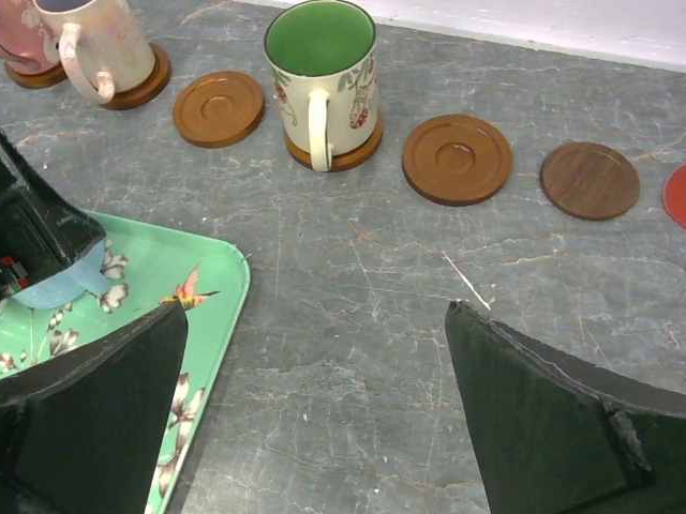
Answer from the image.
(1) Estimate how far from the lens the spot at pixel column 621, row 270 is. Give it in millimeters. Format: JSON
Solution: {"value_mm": 425}
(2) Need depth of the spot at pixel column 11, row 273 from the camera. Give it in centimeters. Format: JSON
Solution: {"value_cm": 24.7}
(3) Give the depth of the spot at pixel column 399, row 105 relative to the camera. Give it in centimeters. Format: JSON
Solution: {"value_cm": 52.9}
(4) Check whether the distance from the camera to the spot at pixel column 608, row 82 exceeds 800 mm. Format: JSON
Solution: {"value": false}
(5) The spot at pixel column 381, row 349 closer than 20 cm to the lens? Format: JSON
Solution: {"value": false}
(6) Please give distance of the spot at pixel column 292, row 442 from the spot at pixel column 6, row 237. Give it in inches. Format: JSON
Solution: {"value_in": 10.1}
